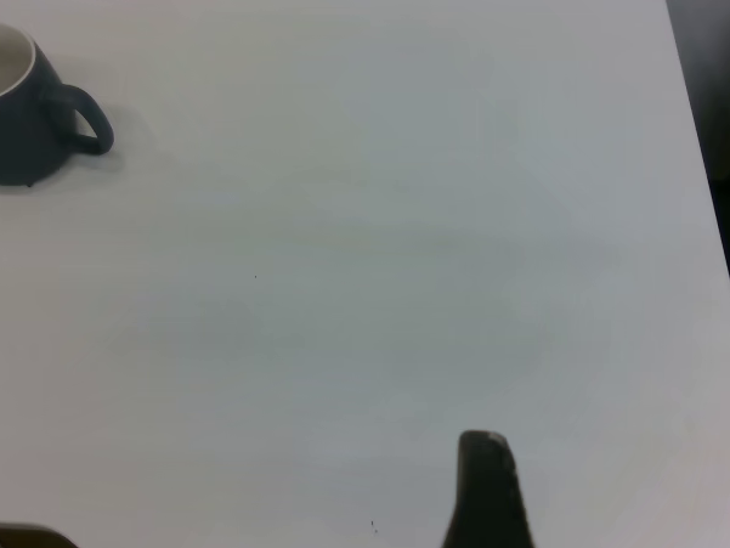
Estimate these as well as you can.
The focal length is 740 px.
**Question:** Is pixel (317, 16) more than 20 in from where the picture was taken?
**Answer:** Yes

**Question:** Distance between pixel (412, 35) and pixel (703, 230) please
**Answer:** 11.2 in

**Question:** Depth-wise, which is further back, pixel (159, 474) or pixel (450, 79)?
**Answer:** Pixel (450, 79)

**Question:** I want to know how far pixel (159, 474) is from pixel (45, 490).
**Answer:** 2.7 in

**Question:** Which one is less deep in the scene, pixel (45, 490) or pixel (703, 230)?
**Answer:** Pixel (45, 490)

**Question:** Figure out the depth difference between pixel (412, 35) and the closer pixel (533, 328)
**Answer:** 4.9 in

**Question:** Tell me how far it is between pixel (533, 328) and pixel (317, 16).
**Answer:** 13.1 in

